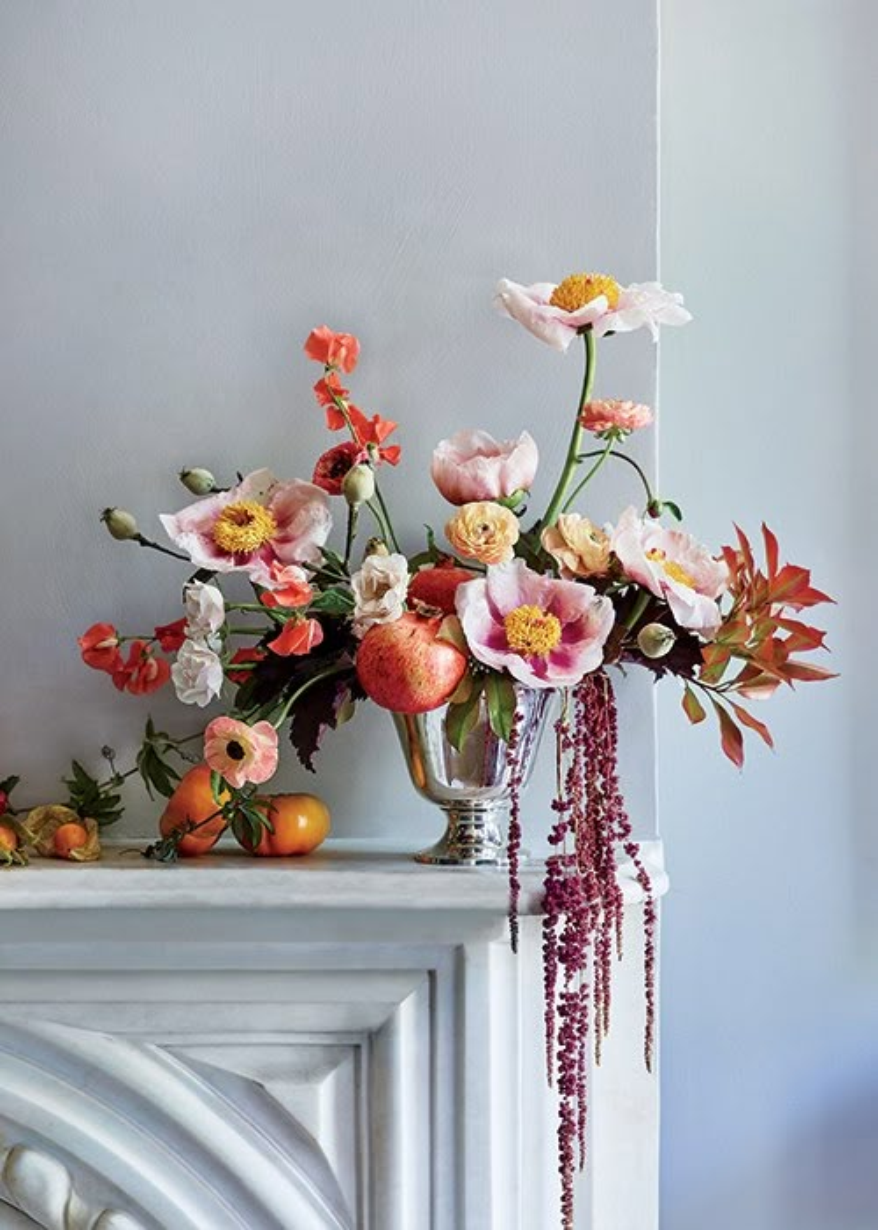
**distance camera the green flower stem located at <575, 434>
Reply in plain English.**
The depth of the green flower stem located at <575, 434> is 178.7 centimeters.

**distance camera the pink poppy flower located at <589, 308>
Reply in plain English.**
The depth of the pink poppy flower located at <589, 308> is 172.5 centimeters.

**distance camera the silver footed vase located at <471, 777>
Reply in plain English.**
The depth of the silver footed vase located at <471, 777> is 174.6 centimeters.

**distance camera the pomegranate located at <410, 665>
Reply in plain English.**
The depth of the pomegranate located at <410, 665> is 164.9 centimeters.

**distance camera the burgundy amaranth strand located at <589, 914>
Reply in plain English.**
The depth of the burgundy amaranth strand located at <589, 914> is 166.4 centimeters.

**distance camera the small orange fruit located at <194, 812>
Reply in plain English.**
The depth of the small orange fruit located at <194, 812> is 178.5 centimeters.

